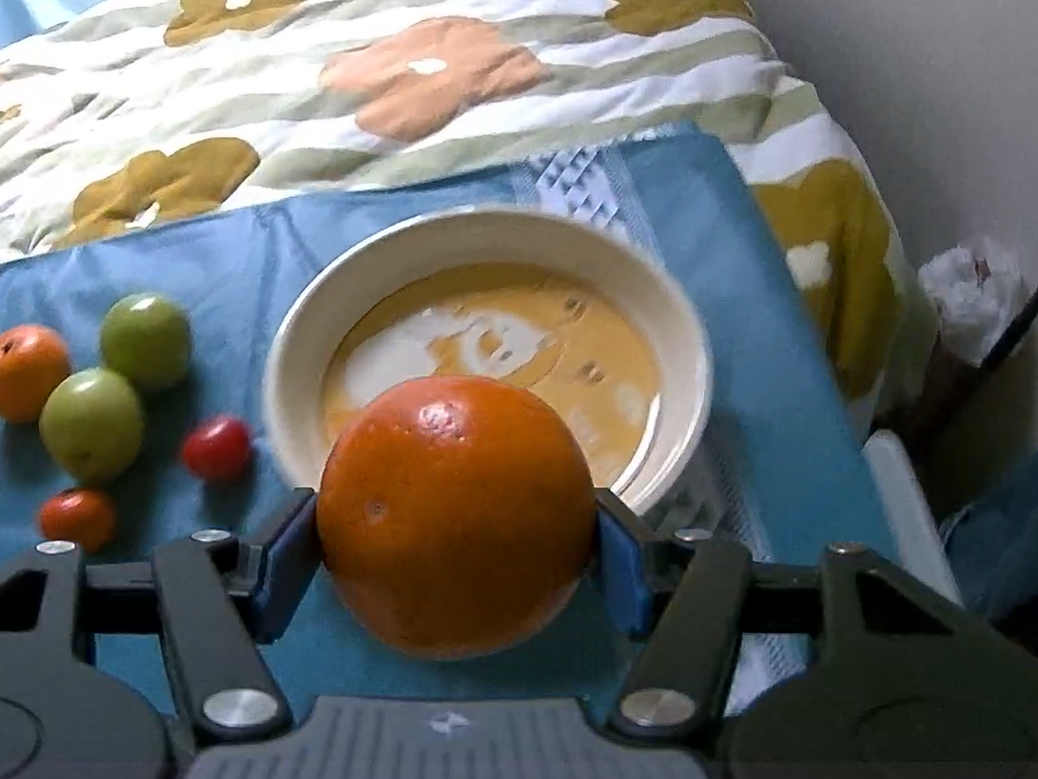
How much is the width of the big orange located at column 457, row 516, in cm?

Approximately 5.0 cm.

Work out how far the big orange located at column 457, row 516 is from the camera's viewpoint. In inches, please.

Approximately 4.4 in.

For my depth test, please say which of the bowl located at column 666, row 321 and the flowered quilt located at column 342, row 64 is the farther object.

The flowered quilt.

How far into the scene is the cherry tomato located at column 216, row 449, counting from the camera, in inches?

Approximately 12.2 in.

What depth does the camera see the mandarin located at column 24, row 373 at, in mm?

Approximately 337 mm.

